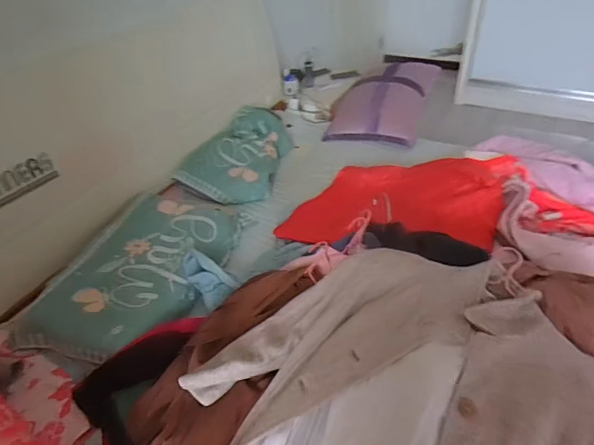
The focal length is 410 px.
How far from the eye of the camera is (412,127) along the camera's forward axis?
6.120ft

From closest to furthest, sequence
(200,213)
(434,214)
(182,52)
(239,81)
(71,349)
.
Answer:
(71,349)
(434,214)
(200,213)
(182,52)
(239,81)

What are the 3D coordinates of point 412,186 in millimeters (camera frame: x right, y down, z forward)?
(389, -122, 1398)

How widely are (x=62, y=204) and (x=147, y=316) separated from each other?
1.868 ft

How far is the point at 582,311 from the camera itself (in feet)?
2.49

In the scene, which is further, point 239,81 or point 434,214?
point 239,81

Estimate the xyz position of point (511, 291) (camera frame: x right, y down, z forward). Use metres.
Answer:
(0.398, 0.127, 0.774)

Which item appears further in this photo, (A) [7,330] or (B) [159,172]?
(B) [159,172]

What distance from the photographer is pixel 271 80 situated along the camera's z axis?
6.740ft

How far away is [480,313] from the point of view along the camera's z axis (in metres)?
0.72

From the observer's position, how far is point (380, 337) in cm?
71.8

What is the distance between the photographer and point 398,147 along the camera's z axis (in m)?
1.70

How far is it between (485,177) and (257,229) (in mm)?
771

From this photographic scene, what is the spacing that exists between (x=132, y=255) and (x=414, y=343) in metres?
0.90

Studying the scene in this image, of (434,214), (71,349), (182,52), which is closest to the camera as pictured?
(71,349)

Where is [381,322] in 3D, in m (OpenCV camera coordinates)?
(0.151, 0.179, 0.745)

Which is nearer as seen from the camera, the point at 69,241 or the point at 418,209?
the point at 418,209

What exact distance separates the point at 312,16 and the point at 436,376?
2.56m

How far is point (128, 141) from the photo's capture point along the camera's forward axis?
1.65 m

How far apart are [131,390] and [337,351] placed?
550 millimetres

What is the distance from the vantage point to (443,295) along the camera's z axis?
758 mm

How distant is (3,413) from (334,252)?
82.2 centimetres

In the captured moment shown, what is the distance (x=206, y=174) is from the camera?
5.141ft
